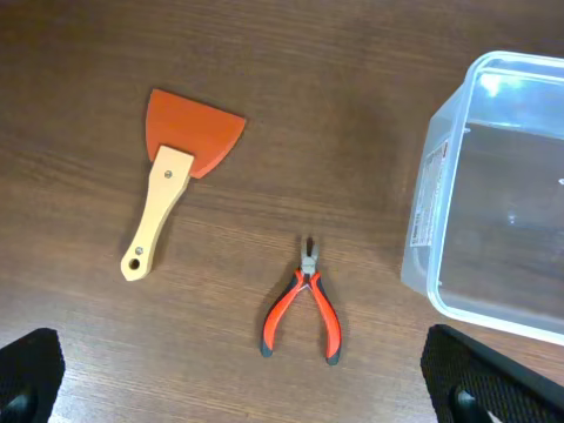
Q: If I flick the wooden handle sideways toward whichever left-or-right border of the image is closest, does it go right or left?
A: left
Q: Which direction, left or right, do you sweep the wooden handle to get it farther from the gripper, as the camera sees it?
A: left
